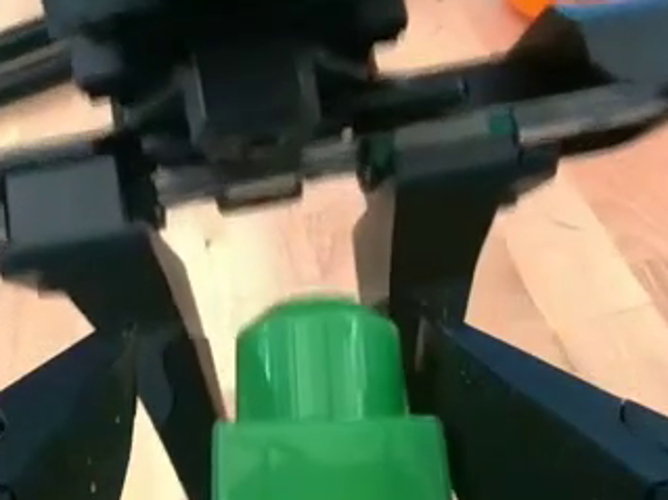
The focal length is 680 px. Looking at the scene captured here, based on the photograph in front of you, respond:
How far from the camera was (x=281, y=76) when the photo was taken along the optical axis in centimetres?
11.6

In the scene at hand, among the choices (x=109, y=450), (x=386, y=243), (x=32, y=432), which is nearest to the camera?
(x=32, y=432)

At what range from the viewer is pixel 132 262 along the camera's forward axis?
117 millimetres

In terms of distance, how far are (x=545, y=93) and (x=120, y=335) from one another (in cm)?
9.3

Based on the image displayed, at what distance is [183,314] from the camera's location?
0.13 m

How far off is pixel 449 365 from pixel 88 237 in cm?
6.1

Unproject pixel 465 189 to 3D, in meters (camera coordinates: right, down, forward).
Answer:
(0.022, -0.010, 0.121)

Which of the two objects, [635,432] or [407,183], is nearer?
[635,432]

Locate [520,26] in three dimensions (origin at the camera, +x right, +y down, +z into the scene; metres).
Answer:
(0.115, -0.142, 0.448)

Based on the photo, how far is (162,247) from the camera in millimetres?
124

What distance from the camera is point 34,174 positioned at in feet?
0.38

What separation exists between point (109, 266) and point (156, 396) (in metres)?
0.03

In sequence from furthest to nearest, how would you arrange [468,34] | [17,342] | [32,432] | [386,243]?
[468,34] > [17,342] > [386,243] > [32,432]

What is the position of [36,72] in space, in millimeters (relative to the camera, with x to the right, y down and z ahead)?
(-229, -138, 489)

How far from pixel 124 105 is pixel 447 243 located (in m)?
0.07

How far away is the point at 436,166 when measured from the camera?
11.8 cm

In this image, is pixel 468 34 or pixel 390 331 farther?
pixel 468 34

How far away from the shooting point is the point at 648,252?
0.35 meters

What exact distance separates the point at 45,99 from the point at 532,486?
0.50 m

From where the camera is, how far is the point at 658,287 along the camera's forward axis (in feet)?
1.13

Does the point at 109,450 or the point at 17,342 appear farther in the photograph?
the point at 17,342

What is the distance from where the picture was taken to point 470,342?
99 mm

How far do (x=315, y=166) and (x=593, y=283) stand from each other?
9.78 inches
